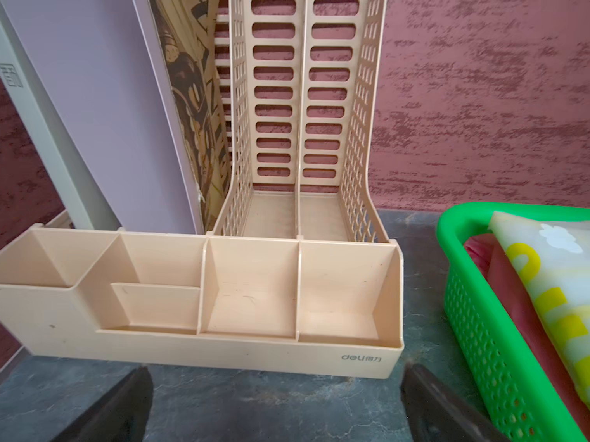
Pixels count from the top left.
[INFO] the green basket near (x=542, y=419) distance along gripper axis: 0.4 inches
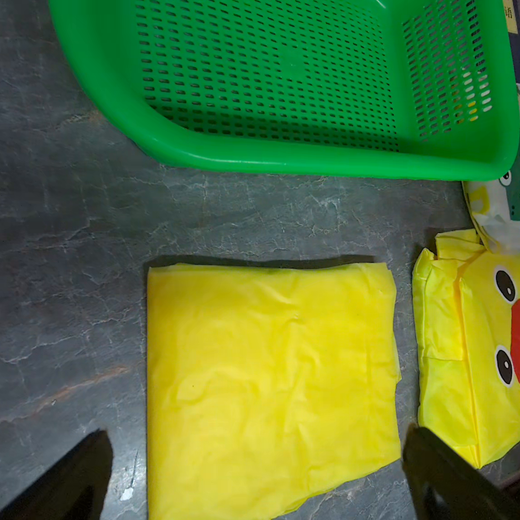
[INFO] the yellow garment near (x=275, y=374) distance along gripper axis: 4.9 inches
